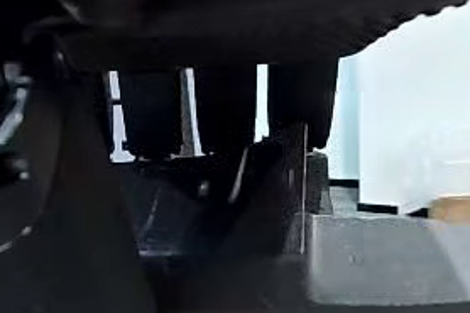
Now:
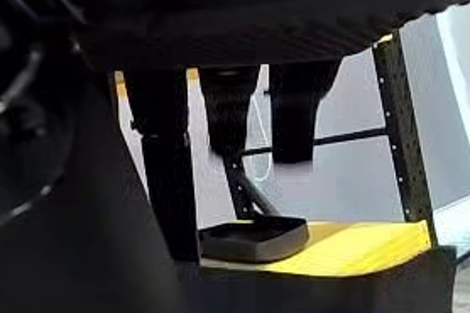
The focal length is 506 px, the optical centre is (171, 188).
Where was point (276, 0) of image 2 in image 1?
on the gripper
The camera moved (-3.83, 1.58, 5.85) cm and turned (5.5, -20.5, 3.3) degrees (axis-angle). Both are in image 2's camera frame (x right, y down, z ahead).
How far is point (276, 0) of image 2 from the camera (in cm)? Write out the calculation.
Same point in image 1: it moves with the camera, so can't triangulate
Depth by eye ≈ 5.8 cm
